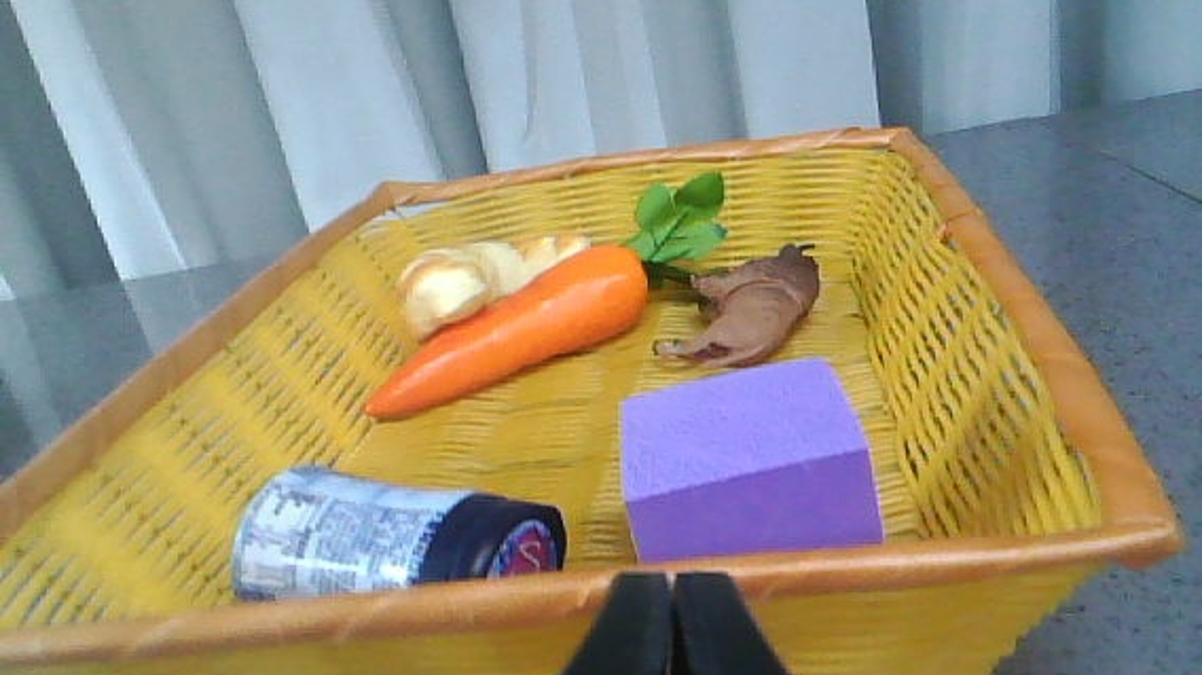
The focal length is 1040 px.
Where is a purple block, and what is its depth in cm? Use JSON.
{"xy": [745, 458], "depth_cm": 25.8}
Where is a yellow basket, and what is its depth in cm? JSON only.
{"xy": [1014, 409], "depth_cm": 28.5}
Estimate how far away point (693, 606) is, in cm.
10.1
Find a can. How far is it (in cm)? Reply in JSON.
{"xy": [392, 536], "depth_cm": 27.6}
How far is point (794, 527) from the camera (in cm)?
26.0
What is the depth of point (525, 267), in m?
0.500
